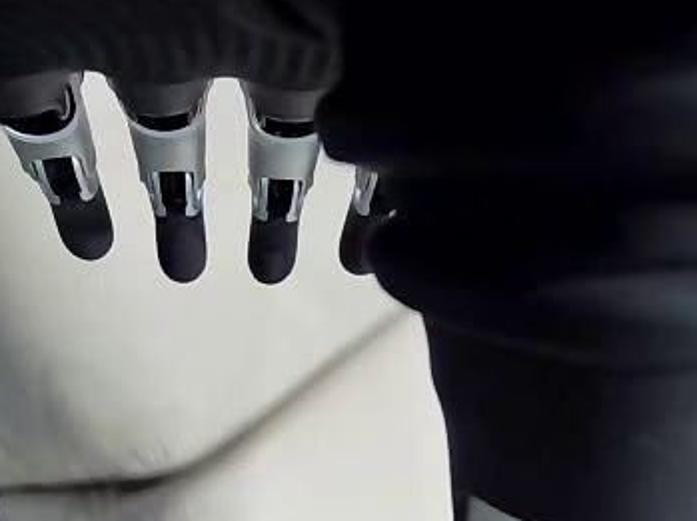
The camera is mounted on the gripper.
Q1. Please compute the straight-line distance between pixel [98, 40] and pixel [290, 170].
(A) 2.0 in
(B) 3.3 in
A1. B

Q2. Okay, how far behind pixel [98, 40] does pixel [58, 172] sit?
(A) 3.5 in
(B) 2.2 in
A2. B

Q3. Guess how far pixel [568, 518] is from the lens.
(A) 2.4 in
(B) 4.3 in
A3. A

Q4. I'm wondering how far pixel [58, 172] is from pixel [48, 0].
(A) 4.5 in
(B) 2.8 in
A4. B

